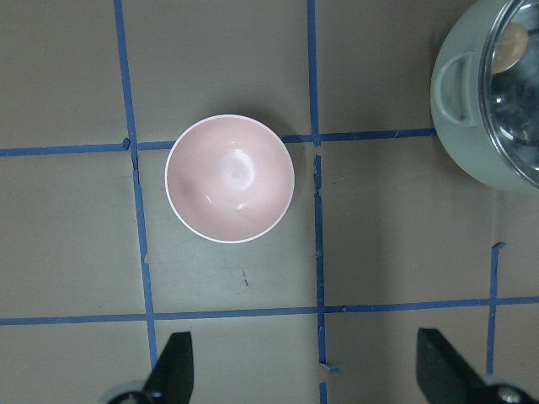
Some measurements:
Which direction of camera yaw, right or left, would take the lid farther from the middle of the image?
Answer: left
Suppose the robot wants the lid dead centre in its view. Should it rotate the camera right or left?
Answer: right
